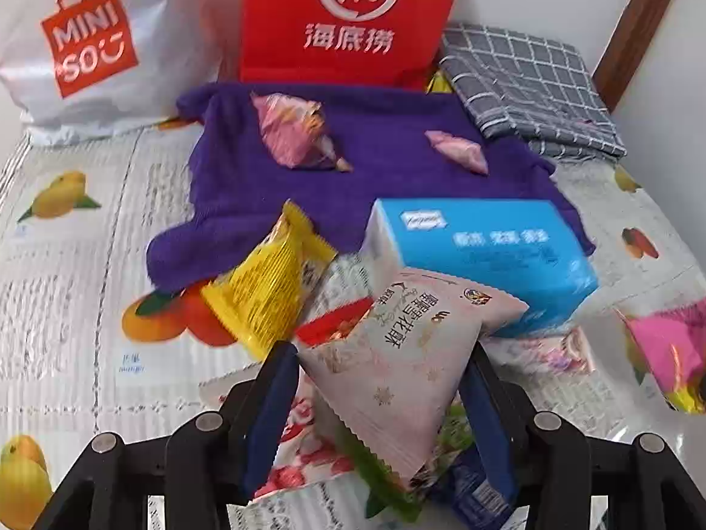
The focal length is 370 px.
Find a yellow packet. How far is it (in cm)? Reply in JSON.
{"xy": [260, 297], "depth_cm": 20.0}
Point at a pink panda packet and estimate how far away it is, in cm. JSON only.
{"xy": [388, 379], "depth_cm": 10.4}
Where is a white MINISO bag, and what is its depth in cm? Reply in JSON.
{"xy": [95, 32], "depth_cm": 21.6}
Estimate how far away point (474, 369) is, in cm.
10.2
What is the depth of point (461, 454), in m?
0.16
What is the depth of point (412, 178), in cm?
34.6
